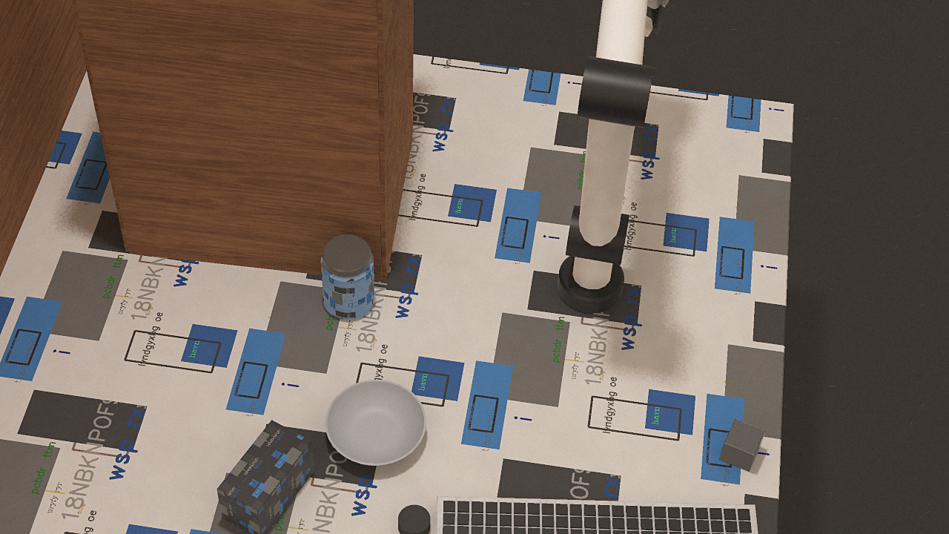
### camera to the cap at (414, 520) distance pls
[a] 2.2 metres
[b] 3.4 metres
[c] 5.4 metres
a

### How far does the camera sit from the bowl at (375, 422)?
[a] 4.8 metres
[b] 2.3 metres
b

### The jar at (348, 277) — depth?
[a] 9.8 metres
[b] 2.3 metres
[c] 3.7 metres
[d] 6.0 metres
b

### Camera distance of the box at (266, 479)?
[a] 2.1 metres
[b] 1.4 metres
a

### depth from camera for the spot at pixel (782, 288)
[a] 2.5 metres
[b] 1.3 metres
[c] 4.8 metres
a

